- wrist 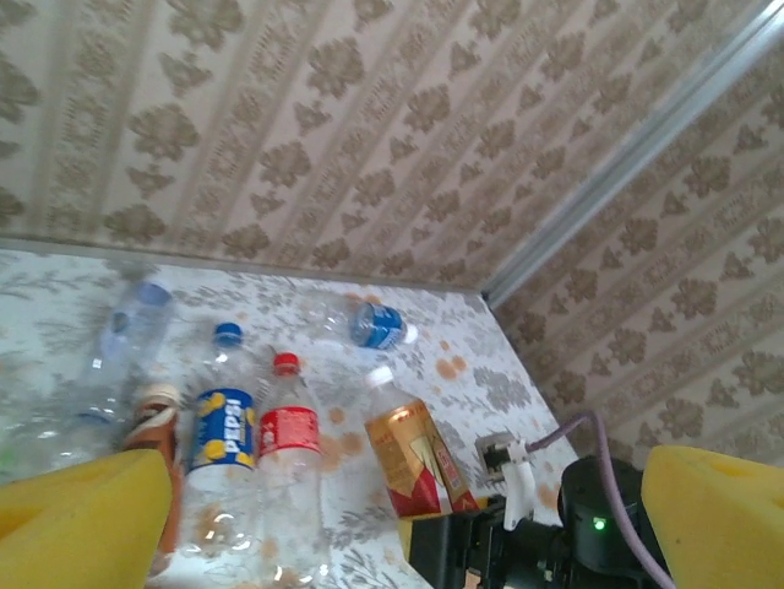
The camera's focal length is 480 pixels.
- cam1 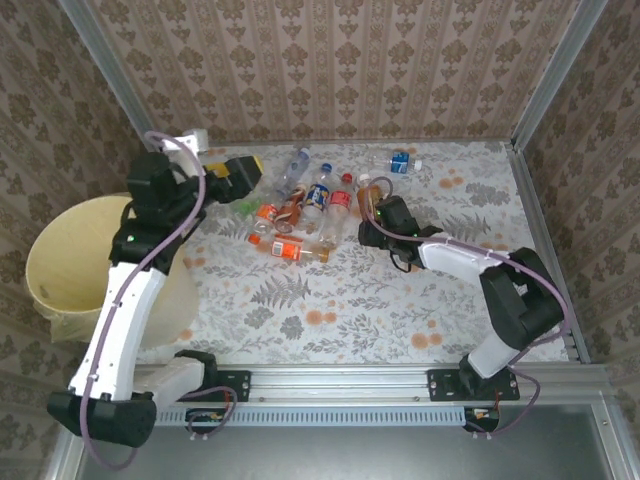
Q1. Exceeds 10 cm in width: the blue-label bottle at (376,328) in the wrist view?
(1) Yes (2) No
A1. 2

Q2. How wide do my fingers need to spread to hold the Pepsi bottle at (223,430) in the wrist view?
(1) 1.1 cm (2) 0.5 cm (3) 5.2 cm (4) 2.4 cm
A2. 3

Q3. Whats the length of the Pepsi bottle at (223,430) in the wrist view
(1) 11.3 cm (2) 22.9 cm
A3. 2

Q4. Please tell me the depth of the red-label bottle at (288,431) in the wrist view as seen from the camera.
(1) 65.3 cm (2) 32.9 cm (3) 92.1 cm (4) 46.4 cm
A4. 4

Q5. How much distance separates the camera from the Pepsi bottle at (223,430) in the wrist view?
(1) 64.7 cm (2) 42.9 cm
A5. 2

